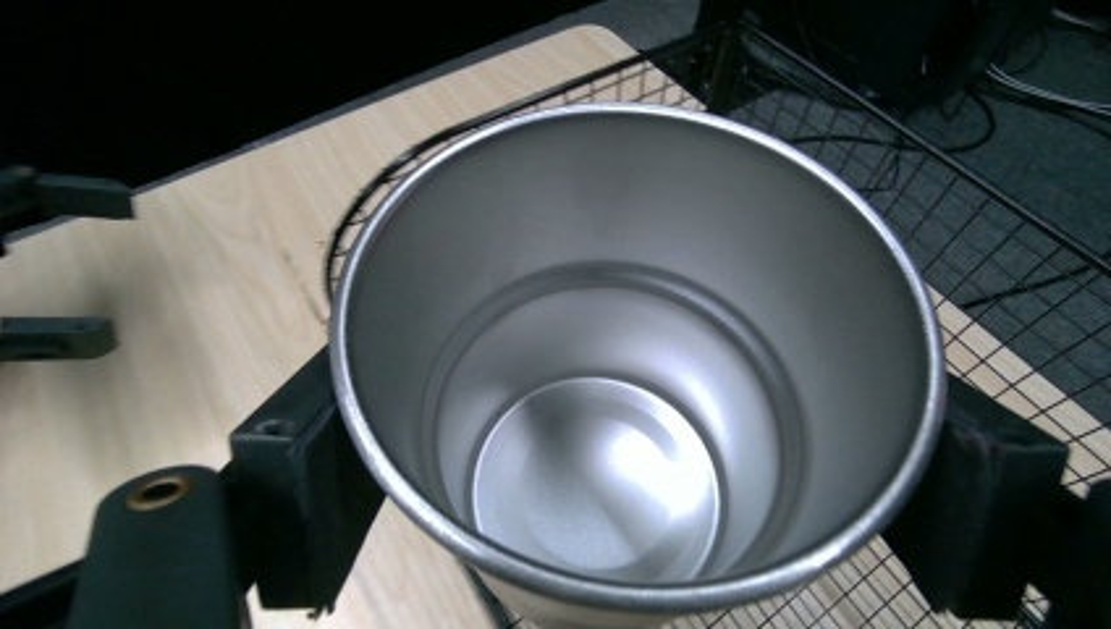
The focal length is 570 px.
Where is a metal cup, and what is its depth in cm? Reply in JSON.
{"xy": [638, 365], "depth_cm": 12.2}
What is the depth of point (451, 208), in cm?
8.5
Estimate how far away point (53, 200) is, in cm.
30.7
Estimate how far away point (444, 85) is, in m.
0.478
